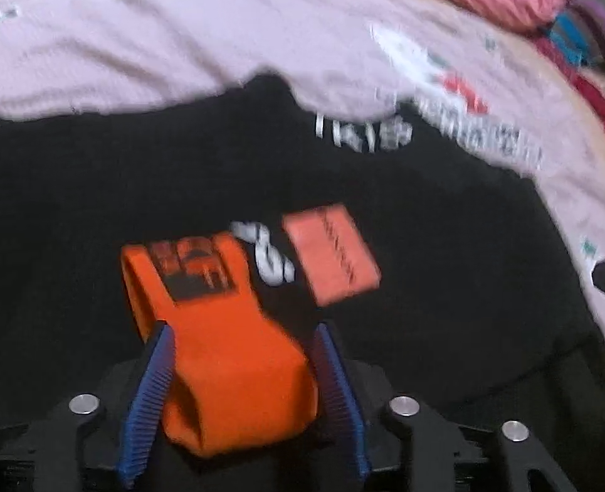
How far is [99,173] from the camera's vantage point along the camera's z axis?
0.496 feet

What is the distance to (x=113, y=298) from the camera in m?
0.13

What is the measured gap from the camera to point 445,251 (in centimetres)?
22.9

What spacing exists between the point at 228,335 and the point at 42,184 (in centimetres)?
10.3

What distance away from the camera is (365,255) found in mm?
204

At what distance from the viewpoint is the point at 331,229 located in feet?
0.67

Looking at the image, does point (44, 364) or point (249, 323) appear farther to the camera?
point (249, 323)

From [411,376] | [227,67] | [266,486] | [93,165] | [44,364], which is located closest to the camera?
[44,364]

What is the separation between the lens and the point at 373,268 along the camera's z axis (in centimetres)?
20.0

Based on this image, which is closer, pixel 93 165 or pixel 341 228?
pixel 93 165

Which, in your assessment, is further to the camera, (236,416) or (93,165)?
(93,165)

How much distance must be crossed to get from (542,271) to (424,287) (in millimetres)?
137

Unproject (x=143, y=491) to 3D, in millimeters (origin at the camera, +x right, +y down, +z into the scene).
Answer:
(-51, 85, 104)

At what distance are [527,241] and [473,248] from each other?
0.241 feet

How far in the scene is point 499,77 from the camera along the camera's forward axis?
521 mm

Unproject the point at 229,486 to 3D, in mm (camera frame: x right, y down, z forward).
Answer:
(-23, 88, 121)

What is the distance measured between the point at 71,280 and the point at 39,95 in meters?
0.14

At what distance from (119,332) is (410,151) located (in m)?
0.23

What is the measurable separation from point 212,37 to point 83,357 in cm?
25.6

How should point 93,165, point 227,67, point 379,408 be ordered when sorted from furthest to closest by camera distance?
1. point 227,67
2. point 93,165
3. point 379,408

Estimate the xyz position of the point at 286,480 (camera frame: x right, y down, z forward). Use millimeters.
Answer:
(-3, 91, 131)

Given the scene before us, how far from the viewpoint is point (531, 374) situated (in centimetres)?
20.4

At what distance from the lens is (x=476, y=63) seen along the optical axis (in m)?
0.51
